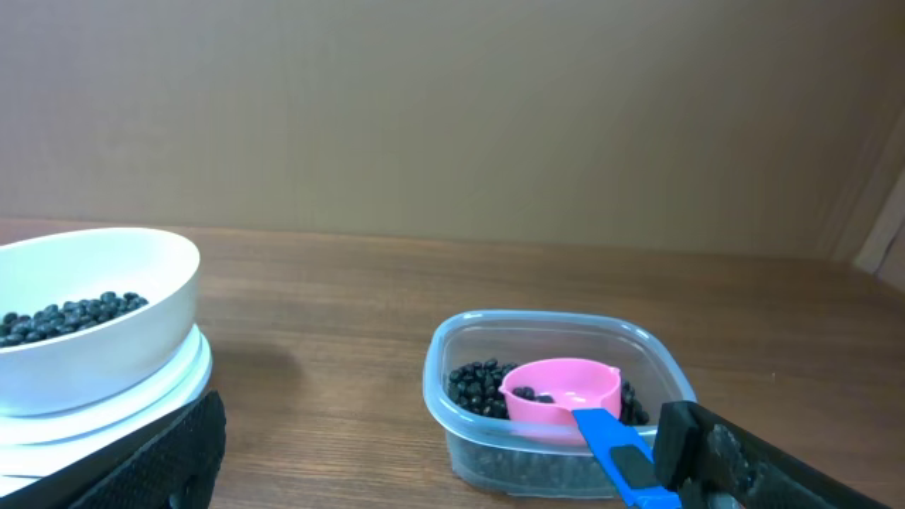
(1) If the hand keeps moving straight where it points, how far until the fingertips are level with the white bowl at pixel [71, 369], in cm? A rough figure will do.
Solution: roughly 13 cm
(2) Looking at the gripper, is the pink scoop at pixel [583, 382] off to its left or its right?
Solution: right
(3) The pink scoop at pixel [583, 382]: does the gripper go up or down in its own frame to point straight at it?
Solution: down
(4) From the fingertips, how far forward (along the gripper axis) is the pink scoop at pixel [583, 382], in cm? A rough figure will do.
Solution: roughly 18 cm
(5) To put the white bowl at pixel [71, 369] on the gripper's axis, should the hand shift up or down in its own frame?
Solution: down
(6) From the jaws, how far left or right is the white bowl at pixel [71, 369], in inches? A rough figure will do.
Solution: 8 in left
